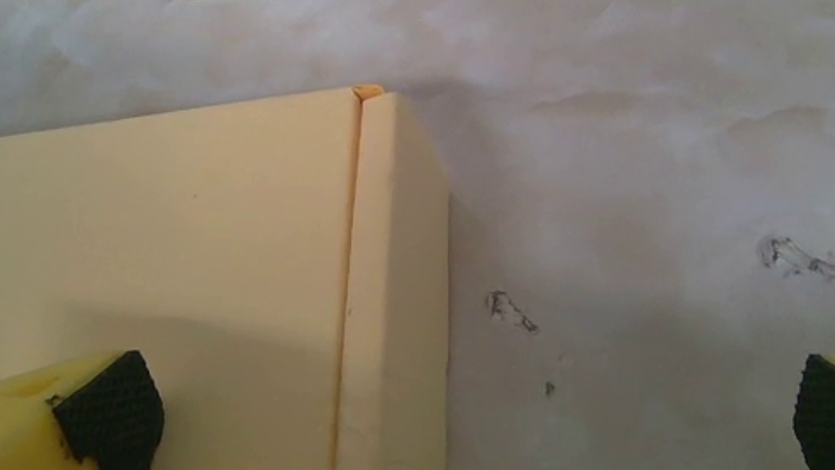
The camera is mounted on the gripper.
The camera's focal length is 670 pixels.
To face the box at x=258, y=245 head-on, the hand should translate 3.5 cm to the left and 1.1 cm up.
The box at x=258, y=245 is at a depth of 10.7 cm.
